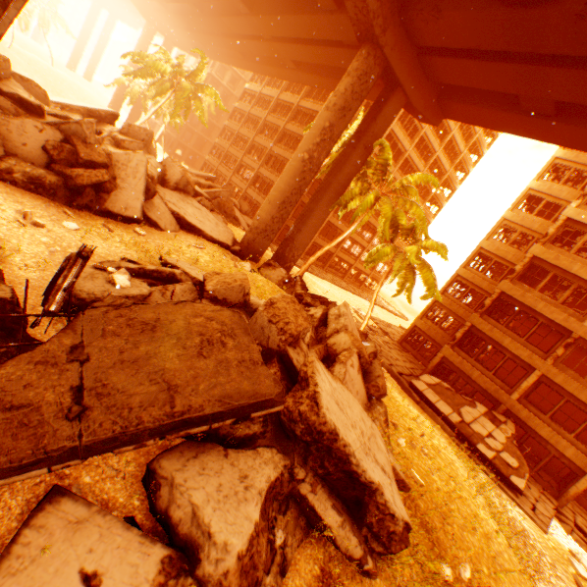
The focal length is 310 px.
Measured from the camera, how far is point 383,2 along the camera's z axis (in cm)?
1509

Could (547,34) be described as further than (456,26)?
No

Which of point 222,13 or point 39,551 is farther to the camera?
point 222,13

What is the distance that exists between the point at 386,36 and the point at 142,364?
19638 millimetres

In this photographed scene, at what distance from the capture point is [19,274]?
6.55 m

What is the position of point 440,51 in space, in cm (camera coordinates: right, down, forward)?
(779, -1283, 1667)

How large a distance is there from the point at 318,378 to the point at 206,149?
212ft

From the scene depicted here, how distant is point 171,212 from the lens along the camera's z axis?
1605cm

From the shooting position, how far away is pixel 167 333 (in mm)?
5025

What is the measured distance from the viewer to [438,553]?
7.63 metres

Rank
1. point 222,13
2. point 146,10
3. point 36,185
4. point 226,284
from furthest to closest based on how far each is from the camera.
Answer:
1. point 146,10
2. point 222,13
3. point 36,185
4. point 226,284

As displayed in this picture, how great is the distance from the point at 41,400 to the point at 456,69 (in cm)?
2169

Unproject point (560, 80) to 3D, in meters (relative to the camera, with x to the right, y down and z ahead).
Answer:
(11.32, -8.98, 13.27)

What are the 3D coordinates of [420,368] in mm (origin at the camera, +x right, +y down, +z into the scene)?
(10828, 6389, 26659)

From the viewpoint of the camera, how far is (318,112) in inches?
1392

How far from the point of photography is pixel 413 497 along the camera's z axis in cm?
834

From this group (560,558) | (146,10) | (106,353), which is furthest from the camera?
(146,10)

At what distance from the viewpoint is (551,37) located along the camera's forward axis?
11.9m

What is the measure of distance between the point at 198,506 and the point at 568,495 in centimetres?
2282

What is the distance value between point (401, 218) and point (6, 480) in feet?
65.6

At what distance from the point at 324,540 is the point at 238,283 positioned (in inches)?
244

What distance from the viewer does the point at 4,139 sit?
34.3 feet

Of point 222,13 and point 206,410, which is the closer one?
point 206,410
